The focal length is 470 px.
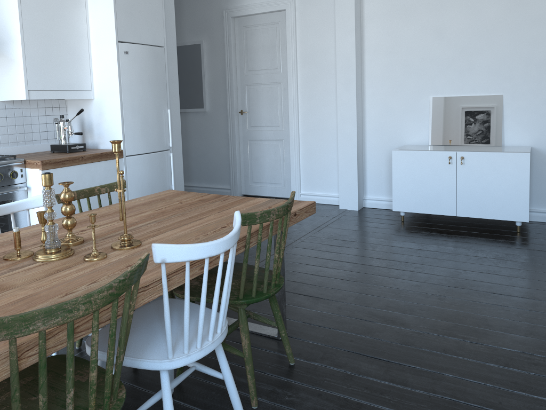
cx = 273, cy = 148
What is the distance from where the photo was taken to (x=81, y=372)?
1439 mm

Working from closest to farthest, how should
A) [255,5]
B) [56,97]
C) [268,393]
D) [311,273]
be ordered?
[268,393]
[311,273]
[56,97]
[255,5]

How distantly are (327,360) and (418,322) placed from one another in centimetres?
65

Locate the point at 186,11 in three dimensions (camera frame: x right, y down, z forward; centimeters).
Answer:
(-118, -188, 642)

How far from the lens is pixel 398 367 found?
2193mm

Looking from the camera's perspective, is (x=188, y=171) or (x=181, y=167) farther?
(x=188, y=171)

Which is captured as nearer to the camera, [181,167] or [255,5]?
[181,167]

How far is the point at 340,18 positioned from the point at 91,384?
4.62m

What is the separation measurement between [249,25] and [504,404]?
503 centimetres

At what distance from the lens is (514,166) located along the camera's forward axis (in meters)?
4.13

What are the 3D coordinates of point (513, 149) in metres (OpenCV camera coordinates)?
(3.55, 0.01, 6.94)

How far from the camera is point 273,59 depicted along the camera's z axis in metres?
5.89

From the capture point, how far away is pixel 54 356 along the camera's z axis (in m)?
1.54

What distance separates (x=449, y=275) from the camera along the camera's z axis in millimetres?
3285

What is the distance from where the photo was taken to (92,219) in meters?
1.66

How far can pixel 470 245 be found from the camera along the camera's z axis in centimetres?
391

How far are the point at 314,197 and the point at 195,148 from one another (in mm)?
1901

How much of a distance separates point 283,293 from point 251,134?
3805 millimetres

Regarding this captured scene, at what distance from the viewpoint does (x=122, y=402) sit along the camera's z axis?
50.5 inches

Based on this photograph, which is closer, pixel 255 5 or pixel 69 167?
pixel 69 167

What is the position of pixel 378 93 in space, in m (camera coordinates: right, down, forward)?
(1.17, -0.62, 5.23)

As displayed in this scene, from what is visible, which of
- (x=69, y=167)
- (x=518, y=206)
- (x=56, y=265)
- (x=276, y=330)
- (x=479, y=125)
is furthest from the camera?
(x=479, y=125)

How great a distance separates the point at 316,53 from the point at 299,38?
11.7 inches
